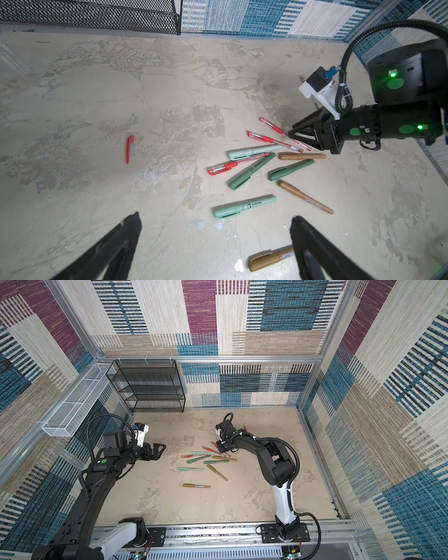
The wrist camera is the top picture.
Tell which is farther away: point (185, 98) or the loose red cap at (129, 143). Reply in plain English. Point (185, 98), I'd say.
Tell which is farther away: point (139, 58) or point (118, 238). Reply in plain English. Point (139, 58), I'd say.
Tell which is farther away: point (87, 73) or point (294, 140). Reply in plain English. Point (294, 140), I'd say.
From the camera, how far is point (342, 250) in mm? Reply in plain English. Estimated at 331mm.
